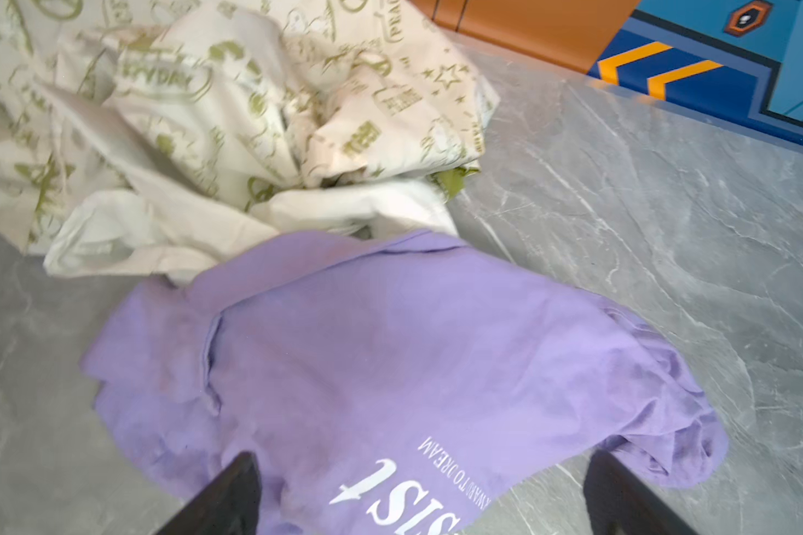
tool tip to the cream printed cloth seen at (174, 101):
22.8 cm
